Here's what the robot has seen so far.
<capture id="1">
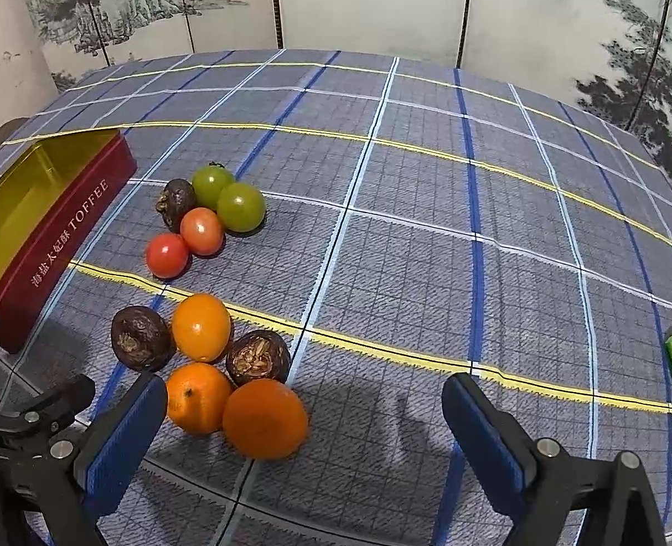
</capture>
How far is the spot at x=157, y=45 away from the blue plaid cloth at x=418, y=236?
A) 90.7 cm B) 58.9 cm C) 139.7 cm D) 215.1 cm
C
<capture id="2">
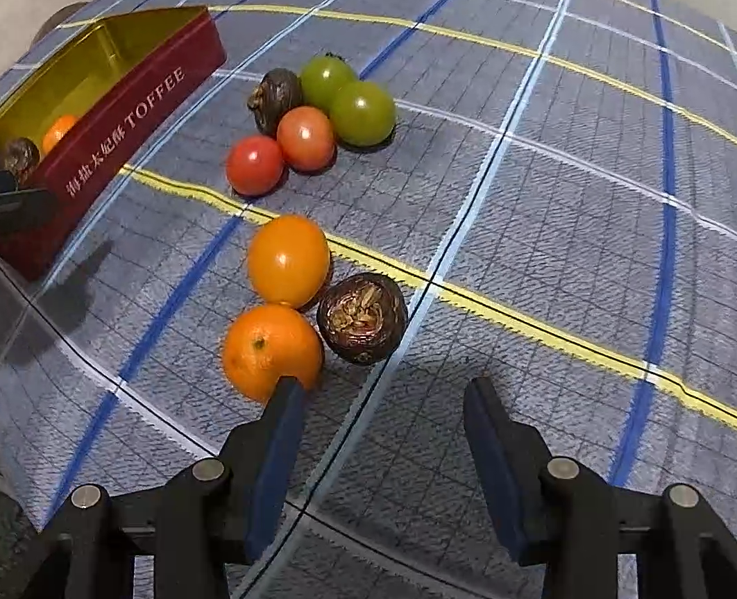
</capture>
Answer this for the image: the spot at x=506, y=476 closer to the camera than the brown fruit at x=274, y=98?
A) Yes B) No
A
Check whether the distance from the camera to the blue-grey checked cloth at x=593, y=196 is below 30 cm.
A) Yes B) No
A
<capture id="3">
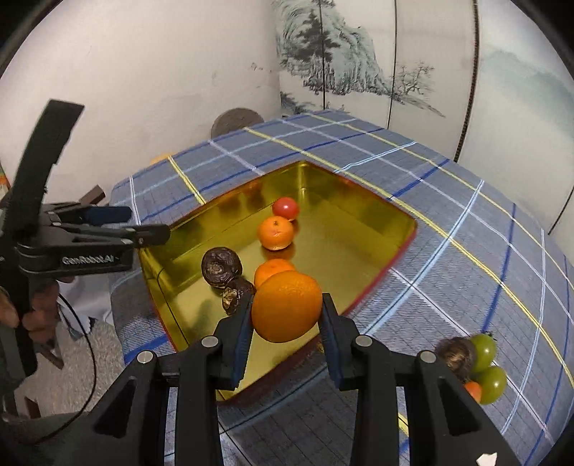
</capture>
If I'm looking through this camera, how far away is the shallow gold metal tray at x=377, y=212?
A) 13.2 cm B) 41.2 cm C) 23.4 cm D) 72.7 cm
C
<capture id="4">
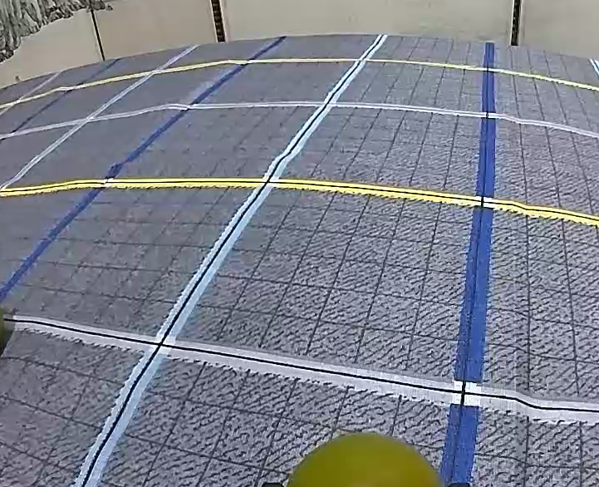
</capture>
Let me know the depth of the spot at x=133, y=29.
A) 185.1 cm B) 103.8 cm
B
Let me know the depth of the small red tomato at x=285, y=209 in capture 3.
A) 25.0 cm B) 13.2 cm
A
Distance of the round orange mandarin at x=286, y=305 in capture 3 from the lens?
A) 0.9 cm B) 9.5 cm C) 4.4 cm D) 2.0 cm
B
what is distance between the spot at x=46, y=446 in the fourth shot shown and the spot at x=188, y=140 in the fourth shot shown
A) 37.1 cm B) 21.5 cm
B
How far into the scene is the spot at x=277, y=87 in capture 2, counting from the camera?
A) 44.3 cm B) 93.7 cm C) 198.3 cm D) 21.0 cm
D
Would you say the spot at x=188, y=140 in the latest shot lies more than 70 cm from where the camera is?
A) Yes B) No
B
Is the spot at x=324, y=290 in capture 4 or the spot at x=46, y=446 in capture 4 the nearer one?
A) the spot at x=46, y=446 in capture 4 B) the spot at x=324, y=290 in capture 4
A
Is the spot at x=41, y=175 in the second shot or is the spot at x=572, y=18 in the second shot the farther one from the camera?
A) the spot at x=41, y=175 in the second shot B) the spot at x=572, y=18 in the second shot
B
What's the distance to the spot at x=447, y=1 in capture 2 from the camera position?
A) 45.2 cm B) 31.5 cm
B
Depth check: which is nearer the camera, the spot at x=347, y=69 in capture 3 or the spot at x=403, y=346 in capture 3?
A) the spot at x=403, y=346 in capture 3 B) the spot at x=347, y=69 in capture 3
A
